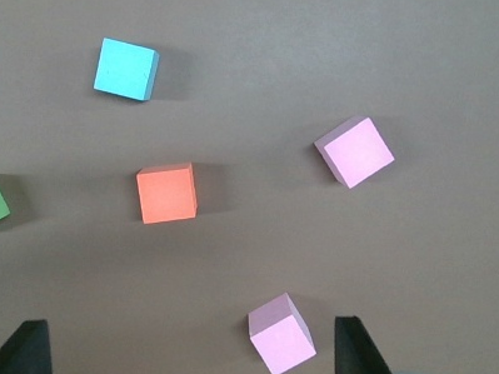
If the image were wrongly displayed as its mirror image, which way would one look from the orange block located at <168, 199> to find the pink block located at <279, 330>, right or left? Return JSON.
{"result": "left"}
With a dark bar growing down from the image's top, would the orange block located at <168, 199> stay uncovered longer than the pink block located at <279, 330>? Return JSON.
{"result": "no"}
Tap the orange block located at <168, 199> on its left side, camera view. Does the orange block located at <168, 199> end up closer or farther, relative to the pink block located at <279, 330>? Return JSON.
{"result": "closer"}
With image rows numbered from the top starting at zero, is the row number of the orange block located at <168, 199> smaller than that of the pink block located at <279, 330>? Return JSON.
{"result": "yes"}
